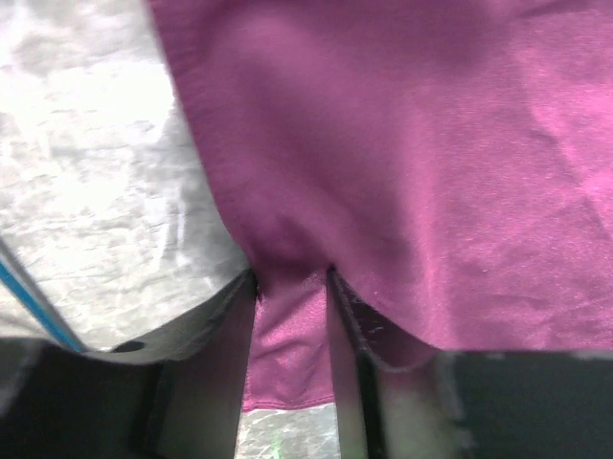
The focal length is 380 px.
(1) I need to know if the surface at (117, 295) is closer than 6 centimeters to the camera. Answer in JSON.
Solution: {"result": false}
(2) I need to know if the surface at (280, 322) is closer than 9.4 centimeters to the camera. Answer in JSON.
Solution: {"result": false}
(3) I need to know if the surface at (446, 138) is closer than 30 centimeters to the camera. Answer in JSON.
Solution: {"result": true}
(4) I need to know if the surface at (170, 435) is closer than 5 centimeters to the camera. Answer in JSON.
Solution: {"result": false}
(5) I need to know if the surface at (404, 158) is closer than 30 centimeters to the camera. Answer in JSON.
Solution: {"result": true}
(6) I need to know if the surface at (332, 434) is closer than 60 centimeters to the camera. Answer in JSON.
Solution: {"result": true}
(7) Tell me the distance between the camera and the surface at (253, 104). Measure in centimetres. Roughly is fine. Answer in JSON.
Solution: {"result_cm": 11}
